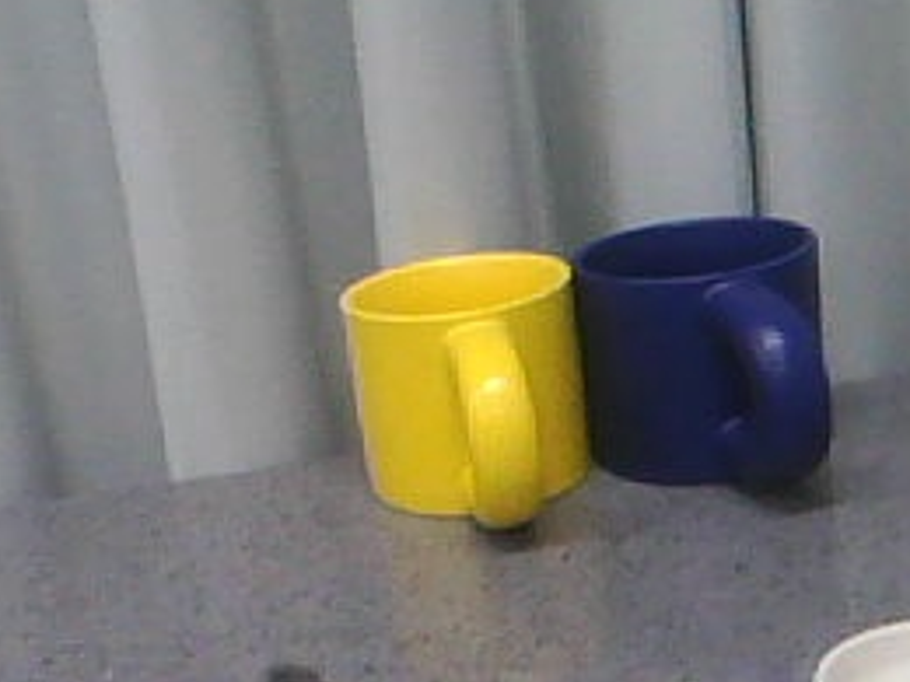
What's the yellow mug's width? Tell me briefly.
Approximately 8.3 cm.
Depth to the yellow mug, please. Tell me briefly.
Approximately 61.2 cm.
